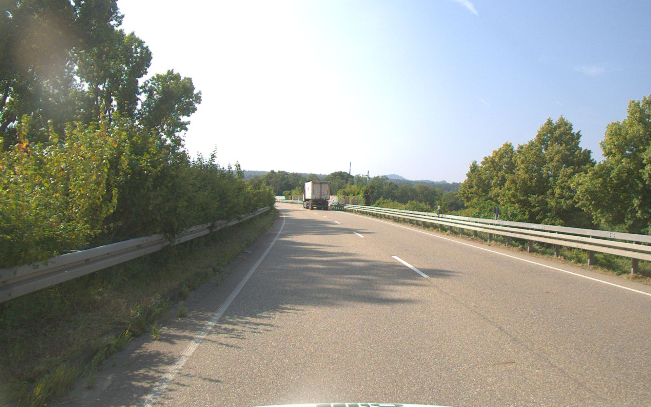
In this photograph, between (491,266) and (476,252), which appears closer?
(491,266)

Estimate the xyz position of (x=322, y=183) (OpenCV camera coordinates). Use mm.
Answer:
(-1076, -2080, 72917)

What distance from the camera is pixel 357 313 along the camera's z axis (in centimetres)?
747

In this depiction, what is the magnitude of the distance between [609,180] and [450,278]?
73.9 ft

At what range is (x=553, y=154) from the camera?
43.0 meters

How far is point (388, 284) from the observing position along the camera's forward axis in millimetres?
10082

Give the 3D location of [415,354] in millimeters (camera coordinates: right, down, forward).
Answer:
(859, 1486, 5545)

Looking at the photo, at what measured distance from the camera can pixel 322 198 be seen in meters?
73.0

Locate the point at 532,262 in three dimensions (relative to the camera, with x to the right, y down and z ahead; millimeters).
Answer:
(5317, 1561, 14423)

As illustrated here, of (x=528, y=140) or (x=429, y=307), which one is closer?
(x=429, y=307)

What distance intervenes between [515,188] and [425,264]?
108 feet

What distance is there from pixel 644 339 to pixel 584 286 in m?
4.24

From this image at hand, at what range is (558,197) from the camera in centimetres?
4175

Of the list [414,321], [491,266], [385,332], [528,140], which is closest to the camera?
[385,332]

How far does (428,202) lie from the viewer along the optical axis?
61.6 metres

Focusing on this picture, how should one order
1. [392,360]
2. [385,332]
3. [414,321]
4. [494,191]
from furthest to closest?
1. [494,191]
2. [414,321]
3. [385,332]
4. [392,360]

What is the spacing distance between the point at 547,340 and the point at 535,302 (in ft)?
8.32

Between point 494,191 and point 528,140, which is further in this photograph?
point 494,191

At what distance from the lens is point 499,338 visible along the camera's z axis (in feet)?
20.2

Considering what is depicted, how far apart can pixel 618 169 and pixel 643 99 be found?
202 inches

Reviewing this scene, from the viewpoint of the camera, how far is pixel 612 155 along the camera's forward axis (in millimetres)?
30865

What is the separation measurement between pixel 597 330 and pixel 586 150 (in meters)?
40.7

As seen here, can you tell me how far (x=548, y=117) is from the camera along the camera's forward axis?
45.2m
